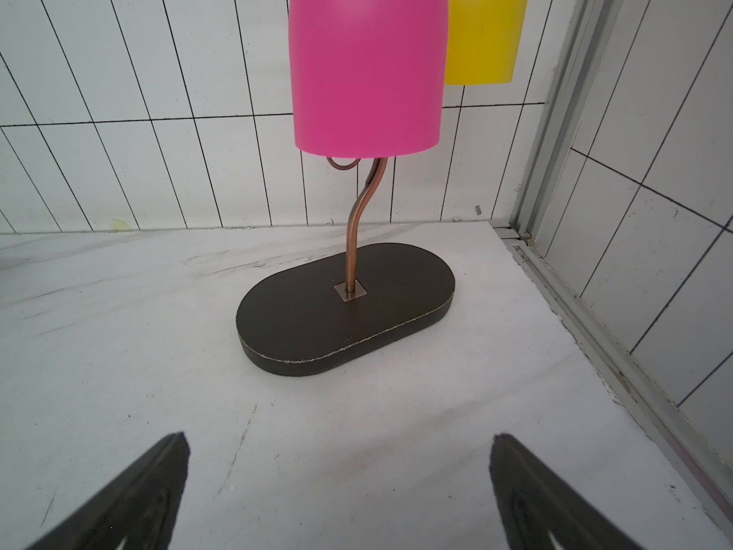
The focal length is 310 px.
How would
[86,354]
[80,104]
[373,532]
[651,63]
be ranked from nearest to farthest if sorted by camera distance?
1. [373,532]
2. [86,354]
3. [651,63]
4. [80,104]

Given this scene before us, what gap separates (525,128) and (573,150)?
62 millimetres

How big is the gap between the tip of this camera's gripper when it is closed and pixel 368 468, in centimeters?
12.1

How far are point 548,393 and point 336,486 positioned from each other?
16.9cm

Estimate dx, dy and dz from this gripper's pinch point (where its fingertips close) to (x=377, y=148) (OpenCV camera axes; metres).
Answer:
(0.013, -0.107, 0.055)

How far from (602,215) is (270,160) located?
0.402 m

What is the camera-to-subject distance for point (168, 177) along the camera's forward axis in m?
0.415

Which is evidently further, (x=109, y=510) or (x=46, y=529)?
(x=46, y=529)

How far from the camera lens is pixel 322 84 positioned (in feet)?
0.472

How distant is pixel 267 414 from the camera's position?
22.0cm

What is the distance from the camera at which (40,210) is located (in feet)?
1.397

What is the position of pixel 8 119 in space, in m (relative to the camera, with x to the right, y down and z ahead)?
(-0.471, -0.191, 0.359)

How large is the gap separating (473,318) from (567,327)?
0.101m

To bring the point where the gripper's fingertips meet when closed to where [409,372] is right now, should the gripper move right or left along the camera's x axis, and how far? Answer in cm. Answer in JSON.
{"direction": "right", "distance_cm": 4.2}

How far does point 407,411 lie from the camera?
0.228 metres

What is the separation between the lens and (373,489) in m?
0.188

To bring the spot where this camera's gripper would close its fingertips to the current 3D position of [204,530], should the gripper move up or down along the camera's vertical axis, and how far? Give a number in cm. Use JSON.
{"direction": "down", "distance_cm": 8.4}

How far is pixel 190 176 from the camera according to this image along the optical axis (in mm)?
416

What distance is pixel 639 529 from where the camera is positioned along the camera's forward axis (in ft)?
0.600

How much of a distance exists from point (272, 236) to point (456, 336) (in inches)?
10.48

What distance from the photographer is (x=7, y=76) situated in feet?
1.100

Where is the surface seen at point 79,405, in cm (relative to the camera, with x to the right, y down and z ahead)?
(-22.2, 9.4, 21.7)

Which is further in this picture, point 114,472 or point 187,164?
point 187,164

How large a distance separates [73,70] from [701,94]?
2.076ft

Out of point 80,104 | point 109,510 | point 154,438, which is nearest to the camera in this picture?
point 109,510

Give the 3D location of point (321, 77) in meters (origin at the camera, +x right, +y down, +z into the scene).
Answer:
(-0.022, -0.087, 0.143)

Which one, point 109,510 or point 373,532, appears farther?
point 373,532
